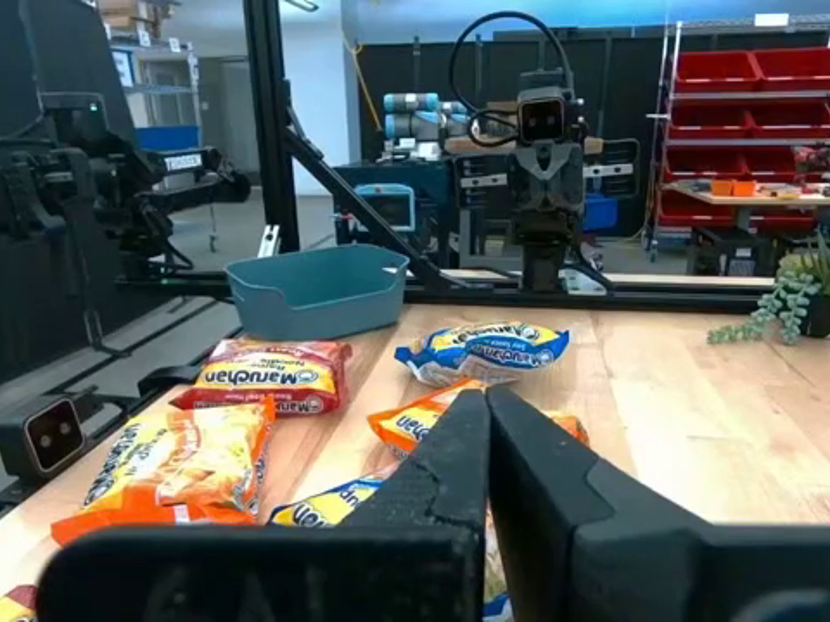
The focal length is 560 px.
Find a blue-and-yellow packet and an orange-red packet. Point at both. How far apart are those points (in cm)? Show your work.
Blue-and-yellow packet: pixel (486, 353), depth ≈ 48.3 cm
Orange-red packet: pixel (291, 370), depth ≈ 48.7 cm
Gap across the image ≈ 17.0 cm
Depth gap = 48.7 - 48.3 = 0.4 cm
Distance = √(gap across the image² + depth gap²) = √(17.0² + 0.4²) = 17.0 cm
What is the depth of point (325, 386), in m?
0.48
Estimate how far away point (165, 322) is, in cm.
338.3
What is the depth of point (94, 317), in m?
2.89
